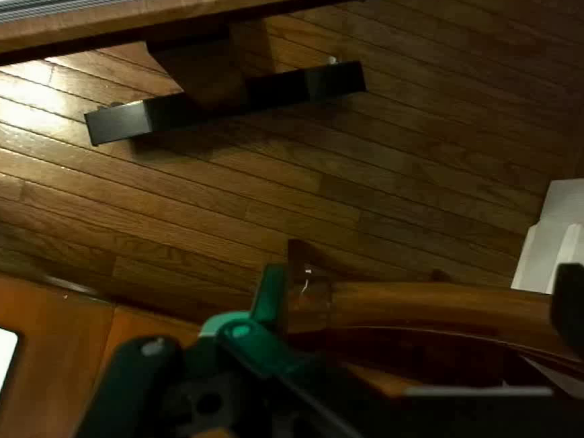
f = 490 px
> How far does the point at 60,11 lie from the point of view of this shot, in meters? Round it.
0.5 m.
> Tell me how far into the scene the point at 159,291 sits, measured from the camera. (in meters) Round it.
1.5 m.
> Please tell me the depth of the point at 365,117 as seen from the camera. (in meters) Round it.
1.5 m.
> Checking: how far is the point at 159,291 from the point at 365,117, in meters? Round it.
0.8 m.
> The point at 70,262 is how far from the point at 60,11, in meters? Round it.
1.2 m.
